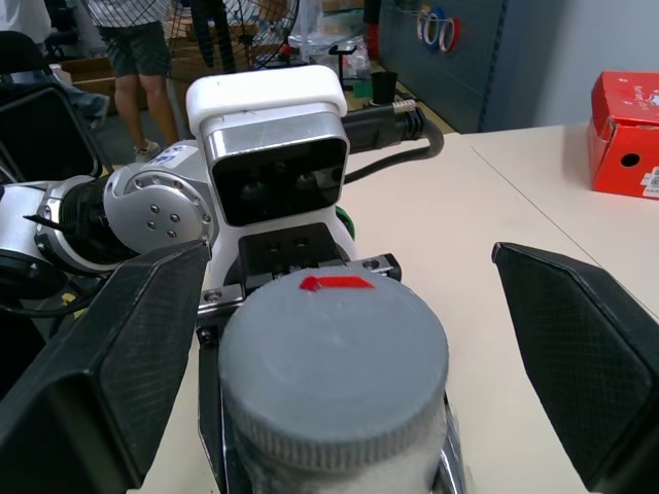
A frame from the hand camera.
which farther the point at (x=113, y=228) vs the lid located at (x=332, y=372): the point at (x=113, y=228)
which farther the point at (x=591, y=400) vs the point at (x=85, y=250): the point at (x=85, y=250)
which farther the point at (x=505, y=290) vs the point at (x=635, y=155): the point at (x=635, y=155)
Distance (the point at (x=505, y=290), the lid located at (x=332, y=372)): 0.053 m
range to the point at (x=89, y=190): 0.242 m
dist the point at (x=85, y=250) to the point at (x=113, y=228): 0.034 m
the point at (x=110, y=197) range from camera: 0.223 m
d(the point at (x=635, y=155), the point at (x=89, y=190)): 0.551 m
